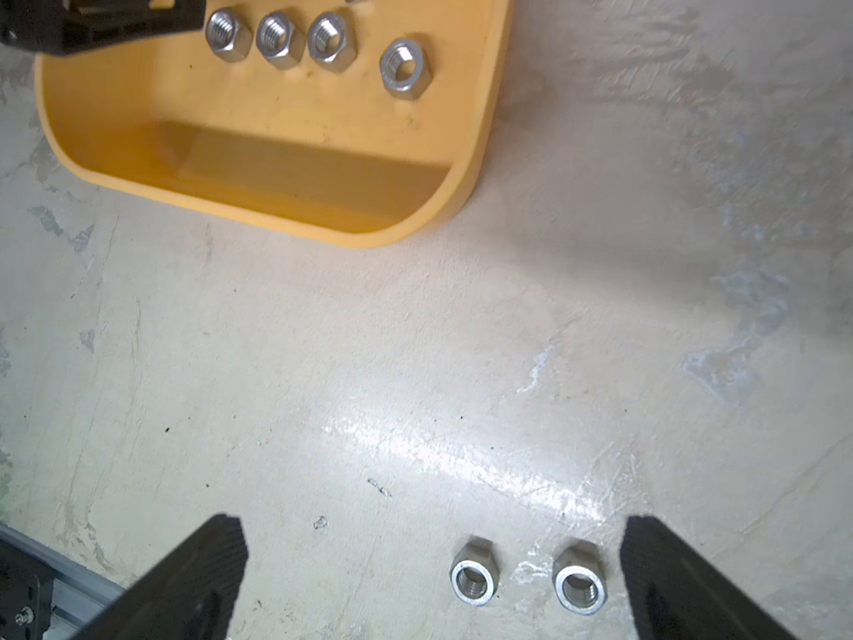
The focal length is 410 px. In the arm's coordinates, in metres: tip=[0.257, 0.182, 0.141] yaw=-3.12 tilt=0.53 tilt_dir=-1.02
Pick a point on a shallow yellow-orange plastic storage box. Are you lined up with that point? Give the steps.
Shallow yellow-orange plastic storage box: pixel (296, 150)
Going straight down, the gripper lands at: (504, 409)
Gap right in the picture ≈ -0.125 m
Gap up in the picture ≈ 0.140 m
Picture right, in the arm's axes = (cos(yaw), sin(yaw)) = (cos(-3.12), sin(-3.12)) = (-1.000, -0.022)
Picture up, in the arm's axes = (-sin(yaw), cos(yaw)) = (0.022, -1.000)
Move = gap right × picture right + gap up × picture up = -0.125 × (-1.000, -0.022) + 0.140 × (0.022, -1.000) = (0.128, -0.137) m
New position = tip + move = (0.257, 0.182) + (0.128, -0.137) = (0.385, 0.045) m
Length of the move = √(0.128² + (-0.137)²) = 0.187 m
Lined up (within 0.02 m)? 0.187 ≥ 0.02, so no
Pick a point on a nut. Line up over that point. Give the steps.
Nut: pixel (405, 69)
Going straight down, the gripper lands at: (504, 409)
Gap right in the picture ≈ -0.053 m
Gap up in the picture ≈ 0.173 m
Picture right, in the arm's axes = (cos(yaw), sin(yaw)) = (cos(-3.12), sin(-3.12)) = (-1.000, -0.022)
Picture up, in the arm's axes = (-sin(yaw), cos(yaw)) = (0.022, -1.000)
Move = gap right × picture right + gap up × picture up = -0.053 × (-1.000, -0.022) + 0.173 × (0.022, -1.000) = (0.057, -0.172) m
New position = tip + move = (0.257, 0.182) + (0.057, -0.172) = (0.314, 0.010) m
Length of the move = √(0.057² + (-0.172)²) = 0.181 m
Already lined up (within 0.02 m)? 0.181 ≥ 0.02, so no
